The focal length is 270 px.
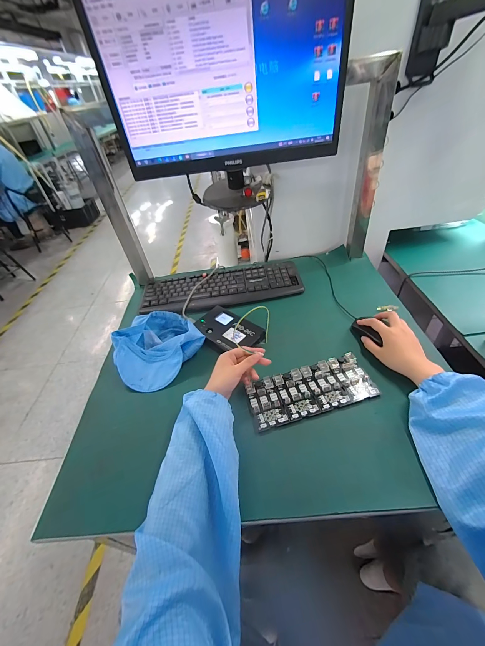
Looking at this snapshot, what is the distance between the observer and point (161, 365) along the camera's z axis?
559mm

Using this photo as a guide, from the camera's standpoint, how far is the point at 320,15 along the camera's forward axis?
425 mm

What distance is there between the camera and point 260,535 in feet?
3.019

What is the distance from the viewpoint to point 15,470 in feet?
3.809

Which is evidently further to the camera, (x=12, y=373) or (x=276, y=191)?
(x=12, y=373)

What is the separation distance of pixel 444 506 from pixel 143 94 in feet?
2.587

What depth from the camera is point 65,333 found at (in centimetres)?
180.9

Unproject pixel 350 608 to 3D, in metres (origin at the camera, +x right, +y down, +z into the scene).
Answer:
(0.323, 0.852, 0.796)

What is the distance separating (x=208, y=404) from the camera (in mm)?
415

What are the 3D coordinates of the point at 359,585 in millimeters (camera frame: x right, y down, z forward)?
(360, 806, 818)

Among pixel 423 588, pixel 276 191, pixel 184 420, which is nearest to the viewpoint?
pixel 184 420

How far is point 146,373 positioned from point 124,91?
52.4cm

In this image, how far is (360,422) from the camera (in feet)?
1.438

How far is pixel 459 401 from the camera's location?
390 millimetres

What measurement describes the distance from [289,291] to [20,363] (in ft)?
5.727

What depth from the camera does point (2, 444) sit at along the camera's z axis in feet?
4.142

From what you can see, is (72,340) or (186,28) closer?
(186,28)

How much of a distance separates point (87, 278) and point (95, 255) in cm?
30.1

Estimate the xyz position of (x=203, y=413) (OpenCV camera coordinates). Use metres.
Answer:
(-0.059, 0.137, 0.403)

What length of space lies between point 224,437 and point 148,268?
58.8cm

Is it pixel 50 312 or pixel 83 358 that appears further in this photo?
pixel 50 312

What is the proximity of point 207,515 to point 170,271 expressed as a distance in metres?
2.034

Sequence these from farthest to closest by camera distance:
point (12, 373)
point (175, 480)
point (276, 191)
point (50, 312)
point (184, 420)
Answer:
1. point (50, 312)
2. point (12, 373)
3. point (276, 191)
4. point (184, 420)
5. point (175, 480)
